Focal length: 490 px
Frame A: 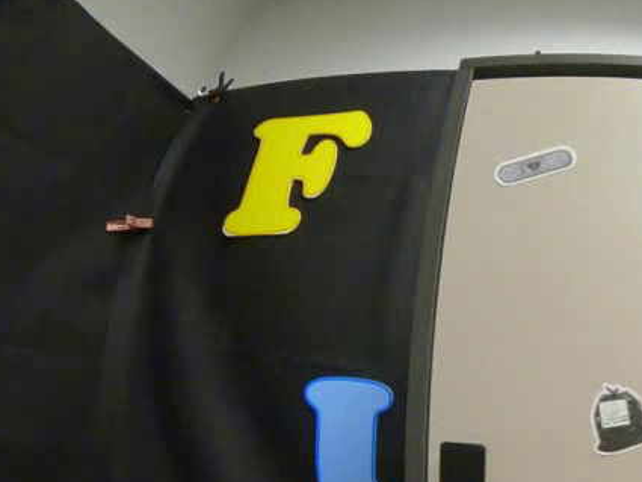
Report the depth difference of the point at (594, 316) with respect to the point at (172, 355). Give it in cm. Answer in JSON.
{"result_cm": -64.4}

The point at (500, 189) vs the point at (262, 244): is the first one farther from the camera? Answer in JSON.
{"result": false}

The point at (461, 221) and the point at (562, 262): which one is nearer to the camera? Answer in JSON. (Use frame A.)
{"result": "point at (562, 262)"}

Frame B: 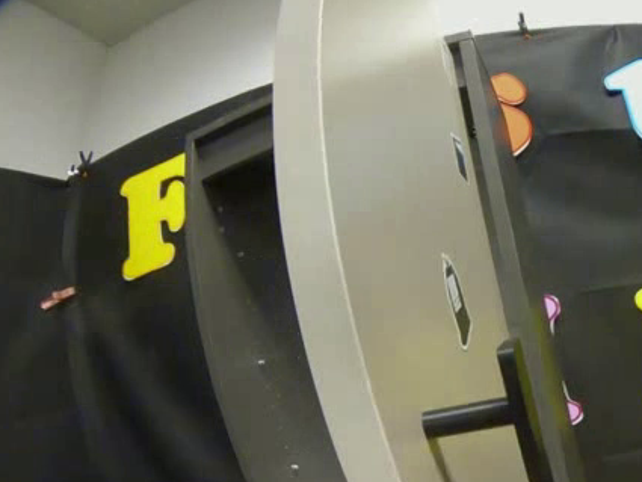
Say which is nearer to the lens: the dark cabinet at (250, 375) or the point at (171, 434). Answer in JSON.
{"result": "dark cabinet at (250, 375)"}

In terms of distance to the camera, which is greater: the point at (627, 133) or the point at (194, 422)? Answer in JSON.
{"result": "point at (194, 422)"}

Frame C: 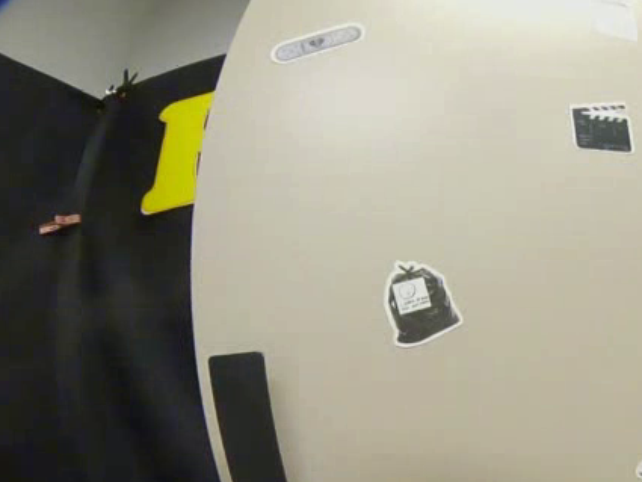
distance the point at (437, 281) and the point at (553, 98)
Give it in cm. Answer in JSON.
{"result_cm": 15.1}

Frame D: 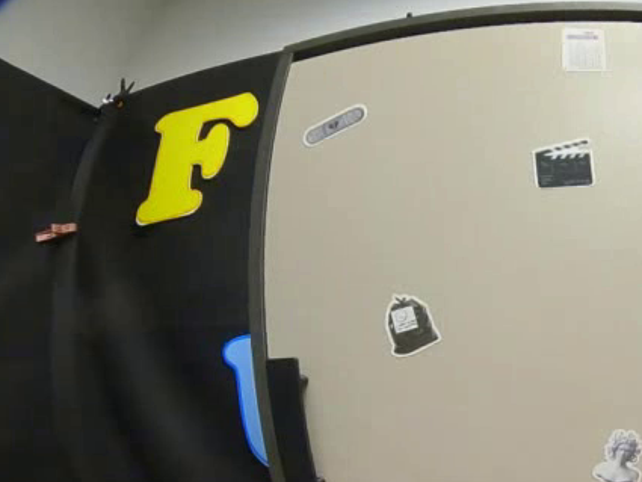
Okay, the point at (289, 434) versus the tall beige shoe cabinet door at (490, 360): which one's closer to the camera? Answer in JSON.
{"result": "tall beige shoe cabinet door at (490, 360)"}

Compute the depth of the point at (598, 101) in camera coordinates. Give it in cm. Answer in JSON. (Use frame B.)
{"result_cm": 87.8}

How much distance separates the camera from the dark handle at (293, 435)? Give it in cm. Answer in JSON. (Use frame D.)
{"result_cm": 36.5}

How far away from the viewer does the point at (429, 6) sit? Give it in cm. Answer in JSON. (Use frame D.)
{"result_cm": 105.0}

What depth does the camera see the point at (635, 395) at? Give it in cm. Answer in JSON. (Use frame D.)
{"result_cm": 24.9}

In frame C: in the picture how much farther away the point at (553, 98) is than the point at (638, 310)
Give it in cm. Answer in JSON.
{"result_cm": 4.0}

